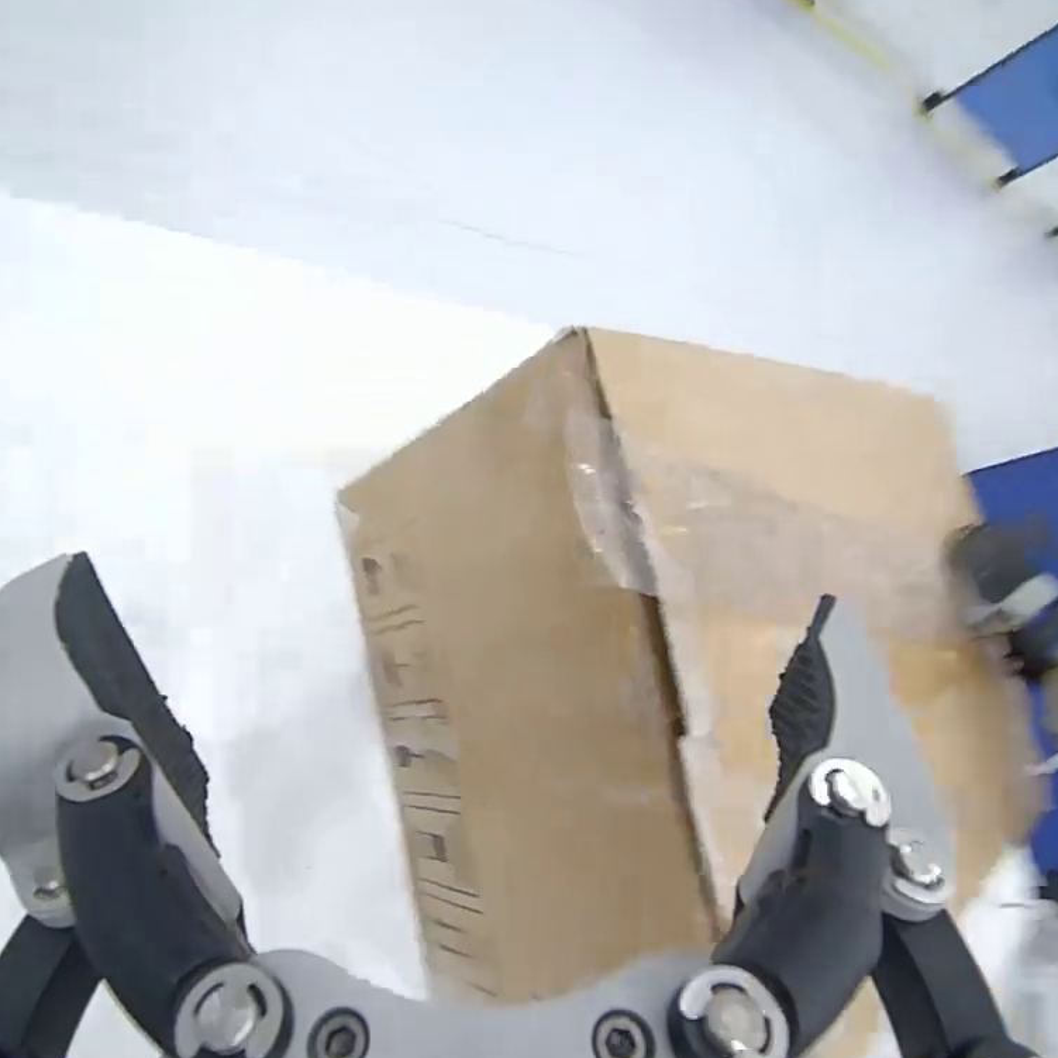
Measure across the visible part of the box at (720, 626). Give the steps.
Real span ≈ 26.5 cm
Opposite edges: (378, 704), (942, 577)
Span in the image = √((942 − 378)² + (704 − 577)²) = 578 px
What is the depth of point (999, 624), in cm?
32.7
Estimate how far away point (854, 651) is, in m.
0.104
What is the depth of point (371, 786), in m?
0.294
